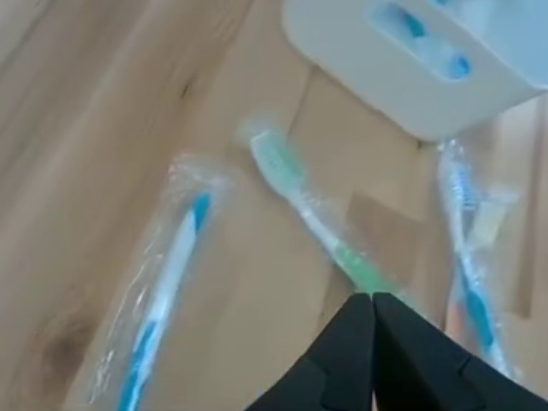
Prompt: checking depth order, the surface at column 68, row 272 or the surface at column 467, row 396 nearer the camera?
Response: surface at column 467, row 396

Prompt: Please verify whether the lens is less than 30 cm from the surface at column 101, row 351.
Response: yes

Prompt: Report the depth value at the surface at column 290, row 123. Report lengths in centimetres.
Response: 25.7

Prompt: Checking: how far is the surface at column 362, row 45 from my camera right now in centimetres?
Response: 24.2

Prompt: Range to the surface at column 274, row 180 in centimetres?
Response: 24.1

Prompt: How far would I have to move to get from the surface at column 422, row 83 to the surface at column 68, row 272 in a straight line in centimetres?
Response: 18.5

Prompt: Work out how far the surface at column 422, row 83 is from the camera's viewpoint. Report lengths in centimetres.
Response: 24.4

